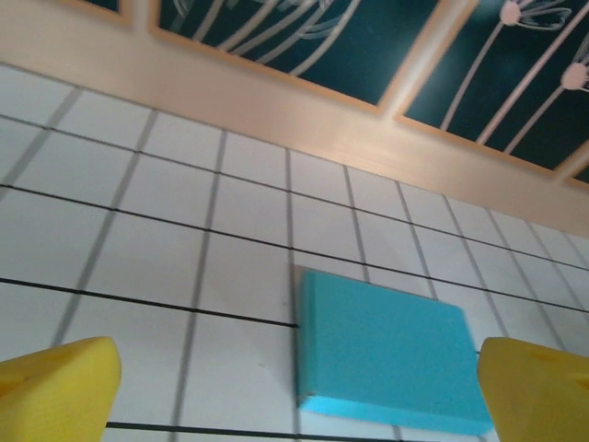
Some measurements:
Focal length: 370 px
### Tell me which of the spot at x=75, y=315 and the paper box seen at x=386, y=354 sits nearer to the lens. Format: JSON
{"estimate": "spot at x=75, y=315"}

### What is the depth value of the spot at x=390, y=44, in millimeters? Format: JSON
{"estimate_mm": 460}

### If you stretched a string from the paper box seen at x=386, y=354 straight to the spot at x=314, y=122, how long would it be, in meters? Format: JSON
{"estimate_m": 0.340}

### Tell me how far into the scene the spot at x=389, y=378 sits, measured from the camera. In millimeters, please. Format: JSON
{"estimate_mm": 333}

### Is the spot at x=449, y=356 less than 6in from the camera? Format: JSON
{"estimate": false}

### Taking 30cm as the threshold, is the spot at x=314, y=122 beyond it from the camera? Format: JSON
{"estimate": true}

